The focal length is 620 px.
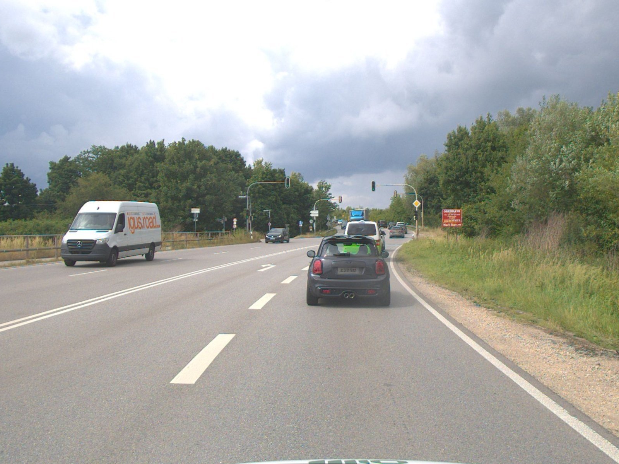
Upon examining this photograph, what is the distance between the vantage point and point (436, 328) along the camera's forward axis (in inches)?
391

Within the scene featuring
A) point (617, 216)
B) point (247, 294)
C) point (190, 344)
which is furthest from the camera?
point (617, 216)

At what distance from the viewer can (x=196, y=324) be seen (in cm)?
1021

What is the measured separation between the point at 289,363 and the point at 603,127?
16.7 meters

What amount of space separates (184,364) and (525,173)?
25.1 meters

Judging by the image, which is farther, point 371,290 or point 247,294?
point 247,294

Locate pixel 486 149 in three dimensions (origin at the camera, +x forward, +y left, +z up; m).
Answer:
(54.67, -15.57, 6.93)

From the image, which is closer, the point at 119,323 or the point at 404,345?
the point at 404,345

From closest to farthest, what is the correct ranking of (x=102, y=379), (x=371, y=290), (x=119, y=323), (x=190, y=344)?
(x=102, y=379) < (x=190, y=344) < (x=119, y=323) < (x=371, y=290)

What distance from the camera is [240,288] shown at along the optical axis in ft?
54.7

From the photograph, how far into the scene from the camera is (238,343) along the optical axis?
8550mm

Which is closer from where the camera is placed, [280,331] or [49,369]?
[49,369]

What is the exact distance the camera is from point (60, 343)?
8454 millimetres

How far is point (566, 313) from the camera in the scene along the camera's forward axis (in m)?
11.4

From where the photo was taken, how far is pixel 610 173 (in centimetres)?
1698

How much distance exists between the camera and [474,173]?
5438 centimetres

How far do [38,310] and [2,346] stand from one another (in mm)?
3793

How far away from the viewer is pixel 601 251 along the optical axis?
21.8m

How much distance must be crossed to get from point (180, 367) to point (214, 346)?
1.31 metres

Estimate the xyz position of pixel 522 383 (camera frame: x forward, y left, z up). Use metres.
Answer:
(6.35, -2.19, -1.48)

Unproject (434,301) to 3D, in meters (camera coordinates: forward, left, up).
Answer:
(13.97, -2.81, -1.49)

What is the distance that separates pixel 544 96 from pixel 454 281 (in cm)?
1872

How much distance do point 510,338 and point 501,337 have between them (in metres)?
0.14
